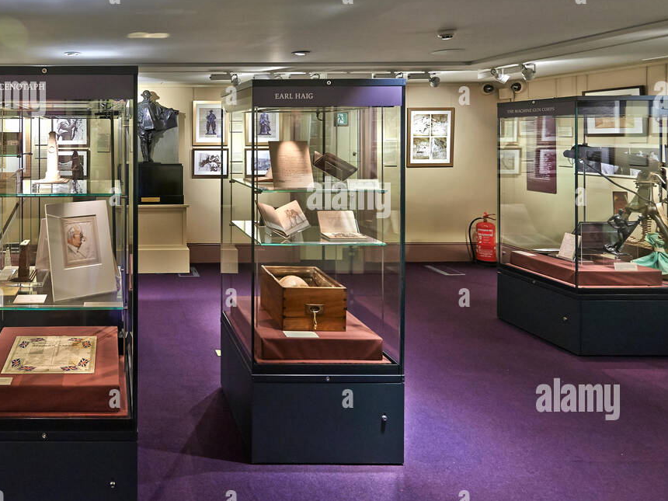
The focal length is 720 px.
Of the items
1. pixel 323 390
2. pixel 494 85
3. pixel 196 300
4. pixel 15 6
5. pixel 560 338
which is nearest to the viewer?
pixel 323 390

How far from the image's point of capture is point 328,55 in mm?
6901

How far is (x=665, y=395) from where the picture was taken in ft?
15.3

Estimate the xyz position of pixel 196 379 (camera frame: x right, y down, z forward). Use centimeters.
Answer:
(-94, 87, 492)

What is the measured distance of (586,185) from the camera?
18.5 ft

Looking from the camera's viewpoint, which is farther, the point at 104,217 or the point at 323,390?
the point at 323,390

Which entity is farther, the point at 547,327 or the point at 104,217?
the point at 547,327

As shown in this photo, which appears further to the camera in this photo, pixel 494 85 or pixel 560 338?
pixel 494 85

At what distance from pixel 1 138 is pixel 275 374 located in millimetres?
1600

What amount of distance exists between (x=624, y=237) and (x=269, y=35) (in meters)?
3.29

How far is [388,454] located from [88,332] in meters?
1.54

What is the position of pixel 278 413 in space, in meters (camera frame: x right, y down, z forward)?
(-0.27, 0.79, 3.50)

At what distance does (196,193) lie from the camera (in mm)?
10284

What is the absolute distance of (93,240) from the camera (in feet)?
8.94

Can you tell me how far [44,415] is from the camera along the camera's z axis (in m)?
2.66

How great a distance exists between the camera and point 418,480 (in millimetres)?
3373

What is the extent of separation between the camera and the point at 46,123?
307 cm

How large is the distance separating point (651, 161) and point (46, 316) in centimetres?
483

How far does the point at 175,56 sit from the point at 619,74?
472 centimetres

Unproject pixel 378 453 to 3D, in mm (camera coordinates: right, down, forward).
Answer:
(219, 991, 3531)

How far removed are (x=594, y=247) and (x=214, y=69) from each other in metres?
4.56

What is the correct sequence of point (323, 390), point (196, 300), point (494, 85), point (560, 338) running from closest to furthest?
point (323, 390) < point (560, 338) < point (196, 300) < point (494, 85)

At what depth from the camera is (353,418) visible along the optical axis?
3510 mm
